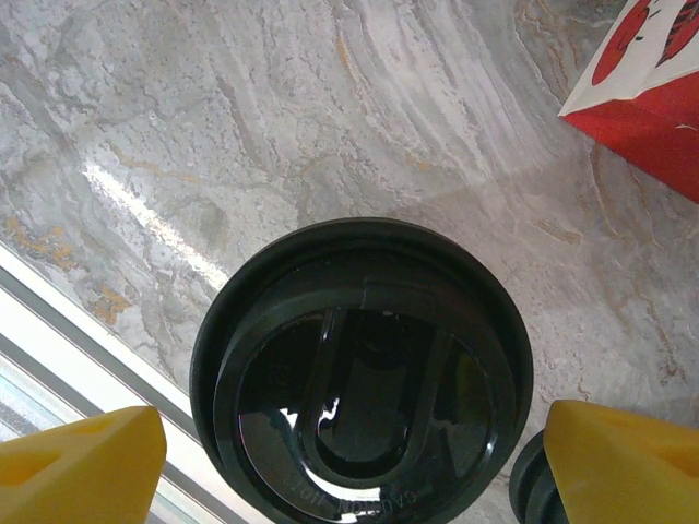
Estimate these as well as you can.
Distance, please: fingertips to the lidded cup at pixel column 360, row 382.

Approximately 0.009 m.

